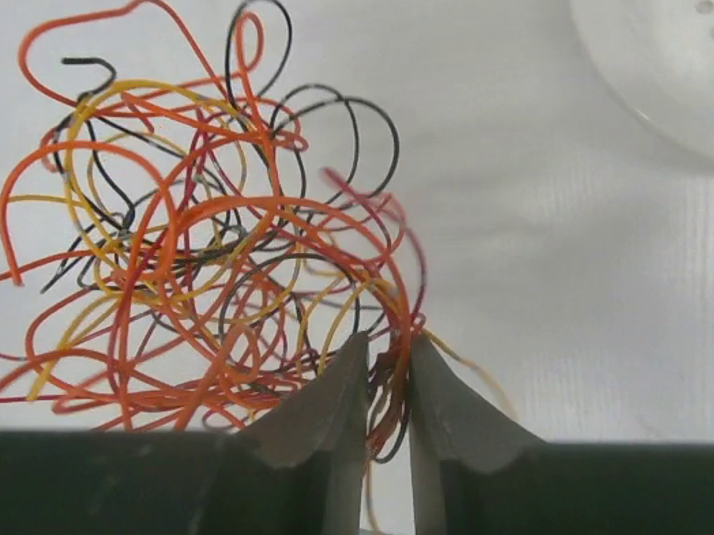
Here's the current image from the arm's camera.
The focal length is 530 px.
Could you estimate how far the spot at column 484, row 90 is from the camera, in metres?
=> About 0.266 m.
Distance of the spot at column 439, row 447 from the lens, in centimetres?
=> About 7.1 cm.
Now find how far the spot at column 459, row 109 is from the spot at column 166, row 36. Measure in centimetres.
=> About 22.9 cm.
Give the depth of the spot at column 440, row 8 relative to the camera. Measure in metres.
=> About 0.274 m.
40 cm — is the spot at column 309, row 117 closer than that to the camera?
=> Yes.
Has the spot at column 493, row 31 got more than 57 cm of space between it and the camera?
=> No.
